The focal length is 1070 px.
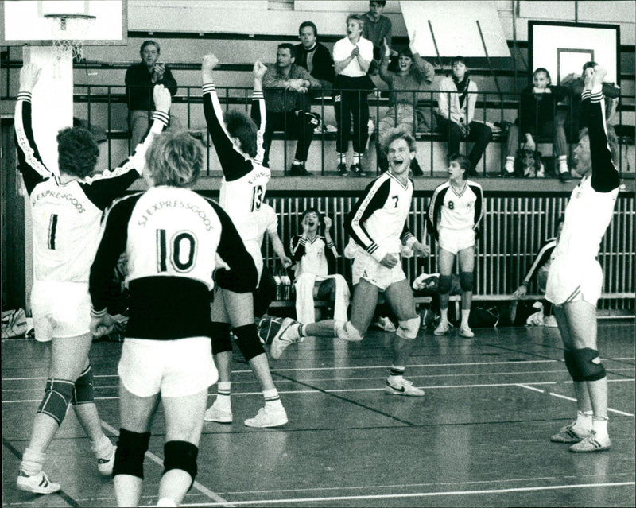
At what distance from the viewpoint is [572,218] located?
7035 mm

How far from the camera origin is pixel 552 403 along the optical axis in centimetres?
892

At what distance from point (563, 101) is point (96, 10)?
974 centimetres

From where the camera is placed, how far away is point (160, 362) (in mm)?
4387

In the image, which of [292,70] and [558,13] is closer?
[292,70]

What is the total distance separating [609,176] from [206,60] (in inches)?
111

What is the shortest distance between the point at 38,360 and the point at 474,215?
6.20m

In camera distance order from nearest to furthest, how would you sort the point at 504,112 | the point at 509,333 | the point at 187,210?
the point at 187,210, the point at 509,333, the point at 504,112

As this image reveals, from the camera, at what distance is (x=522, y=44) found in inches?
755

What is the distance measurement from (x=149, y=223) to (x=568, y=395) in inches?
229

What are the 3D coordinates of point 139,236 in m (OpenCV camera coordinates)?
(-0.75, -0.07, 4.45)

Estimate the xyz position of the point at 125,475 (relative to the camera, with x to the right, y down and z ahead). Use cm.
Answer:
(-80, 92, 443)

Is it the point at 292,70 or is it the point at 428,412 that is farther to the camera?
the point at 292,70

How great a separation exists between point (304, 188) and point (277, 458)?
8786 millimetres

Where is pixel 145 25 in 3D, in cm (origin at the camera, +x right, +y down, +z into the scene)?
(-282, -374, 1745)

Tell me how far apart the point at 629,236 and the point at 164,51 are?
809 centimetres

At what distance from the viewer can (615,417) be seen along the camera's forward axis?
8.25m

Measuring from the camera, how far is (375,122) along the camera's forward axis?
16641 millimetres

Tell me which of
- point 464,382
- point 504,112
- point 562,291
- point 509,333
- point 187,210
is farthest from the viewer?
point 504,112

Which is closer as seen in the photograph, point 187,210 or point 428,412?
point 187,210

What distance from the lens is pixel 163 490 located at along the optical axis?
4.34 metres

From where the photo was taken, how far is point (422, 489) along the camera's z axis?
19.8 feet

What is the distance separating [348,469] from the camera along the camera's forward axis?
652 centimetres
